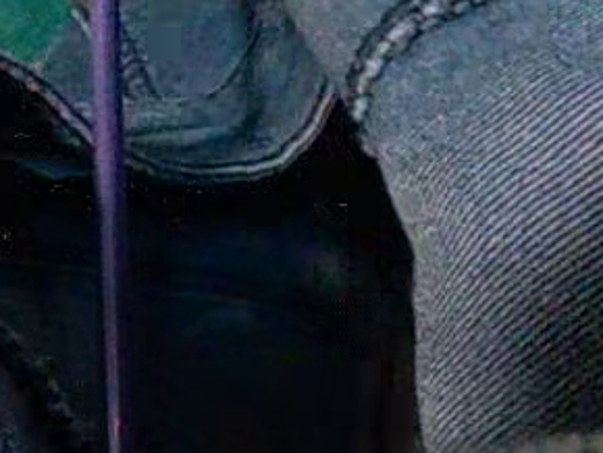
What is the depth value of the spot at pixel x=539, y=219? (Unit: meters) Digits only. 0.09
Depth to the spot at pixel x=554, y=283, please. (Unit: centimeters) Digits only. 9
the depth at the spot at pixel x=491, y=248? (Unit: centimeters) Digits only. 9
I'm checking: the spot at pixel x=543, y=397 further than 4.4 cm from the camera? Yes
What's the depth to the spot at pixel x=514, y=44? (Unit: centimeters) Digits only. 10
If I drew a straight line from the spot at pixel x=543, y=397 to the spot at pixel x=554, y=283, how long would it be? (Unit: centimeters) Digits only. 1
